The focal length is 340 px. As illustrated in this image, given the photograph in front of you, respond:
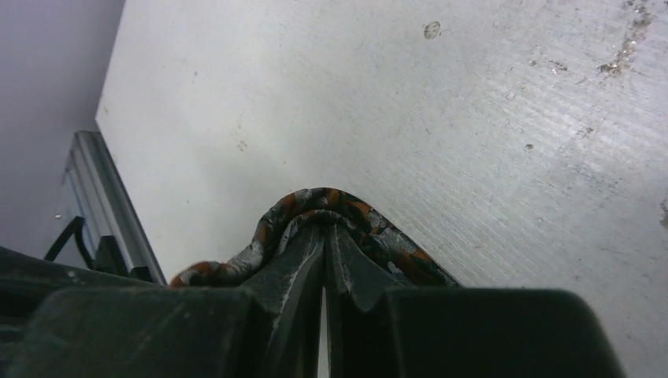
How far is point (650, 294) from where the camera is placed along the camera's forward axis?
88mm

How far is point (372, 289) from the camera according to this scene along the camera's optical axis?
7.7 centimetres

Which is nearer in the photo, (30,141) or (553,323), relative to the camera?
(553,323)

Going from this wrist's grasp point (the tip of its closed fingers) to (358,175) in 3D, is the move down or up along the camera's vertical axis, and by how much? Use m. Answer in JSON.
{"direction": "up", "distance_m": 0.024}

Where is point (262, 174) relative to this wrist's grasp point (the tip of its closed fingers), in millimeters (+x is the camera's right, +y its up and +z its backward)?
(-36, 26, -47)

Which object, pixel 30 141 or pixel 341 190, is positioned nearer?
pixel 341 190

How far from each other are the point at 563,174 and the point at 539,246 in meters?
0.023

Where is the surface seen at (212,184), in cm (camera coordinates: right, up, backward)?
(-8.1, 0.3, -23.2)

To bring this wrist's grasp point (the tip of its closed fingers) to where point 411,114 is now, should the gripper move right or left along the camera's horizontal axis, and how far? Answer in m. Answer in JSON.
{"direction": "right", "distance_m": 0.035}

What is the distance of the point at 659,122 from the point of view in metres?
0.089

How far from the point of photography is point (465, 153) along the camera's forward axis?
0.399 feet

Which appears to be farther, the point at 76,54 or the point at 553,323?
the point at 76,54

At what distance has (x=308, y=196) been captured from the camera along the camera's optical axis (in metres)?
0.147

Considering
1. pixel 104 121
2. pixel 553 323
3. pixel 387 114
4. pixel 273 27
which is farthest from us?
pixel 104 121

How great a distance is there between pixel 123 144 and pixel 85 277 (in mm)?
312

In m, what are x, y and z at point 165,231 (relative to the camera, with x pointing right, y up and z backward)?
(-0.135, -0.035, -0.277)

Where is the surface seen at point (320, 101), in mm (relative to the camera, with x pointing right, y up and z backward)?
(-6, 43, -169)

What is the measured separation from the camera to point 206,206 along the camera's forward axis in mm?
235

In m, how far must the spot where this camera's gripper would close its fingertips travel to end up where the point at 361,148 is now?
0.039

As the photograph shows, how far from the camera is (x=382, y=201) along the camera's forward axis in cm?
14.3

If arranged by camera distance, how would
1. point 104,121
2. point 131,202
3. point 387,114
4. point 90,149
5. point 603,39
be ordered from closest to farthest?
point 603,39, point 387,114, point 131,202, point 104,121, point 90,149

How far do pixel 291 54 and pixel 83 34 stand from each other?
0.353 m

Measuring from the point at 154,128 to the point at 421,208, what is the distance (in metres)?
0.261

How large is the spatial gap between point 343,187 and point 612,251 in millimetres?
98

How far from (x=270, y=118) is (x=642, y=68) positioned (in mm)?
157

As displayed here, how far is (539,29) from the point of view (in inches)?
4.24

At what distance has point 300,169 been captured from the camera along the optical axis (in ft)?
0.578
